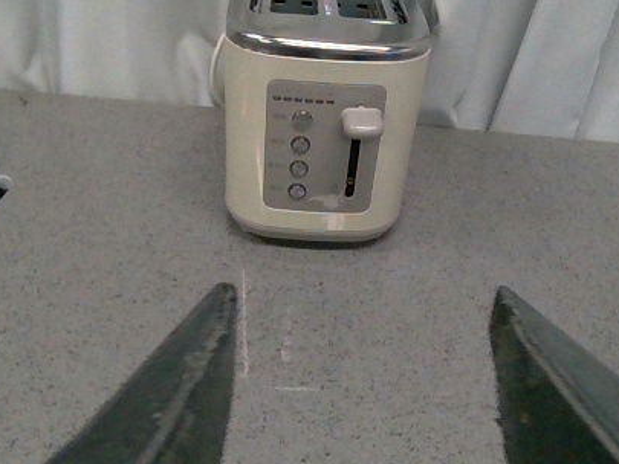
Range to the spot at (434, 193)? Report lengths in centimetres. Answer in JSON. Answer: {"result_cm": 60.7}
Guess how far the spot at (9, 20) is from the lens. Report lengths in centimetres. Answer in JSON. Answer: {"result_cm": 68.1}
Who's farther from the camera here, the spot at (23, 237) or the spot at (100, 336)? Answer in JSON. Answer: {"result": "spot at (23, 237)"}
How far away from the viewer does the spot at (433, 246) sit? Report lengths in centimetres. Answer in JSON. Answer: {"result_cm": 53.6}
The spot at (440, 400) or the spot at (278, 249): which one is nearer the camera? Answer in JSON. Answer: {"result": "spot at (440, 400)"}
If you measured straight from the spot at (434, 193) to the spot at (278, 249) with a ruler, what would you get? Report lengths in centimetres. Answer in JSON. Answer: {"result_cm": 18.3}
